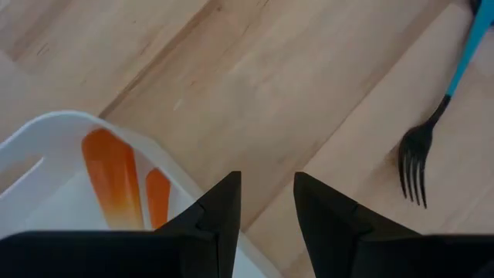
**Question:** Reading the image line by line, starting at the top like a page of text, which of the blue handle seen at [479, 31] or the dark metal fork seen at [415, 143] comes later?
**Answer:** The dark metal fork.

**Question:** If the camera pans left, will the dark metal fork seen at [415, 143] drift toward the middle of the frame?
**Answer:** No.

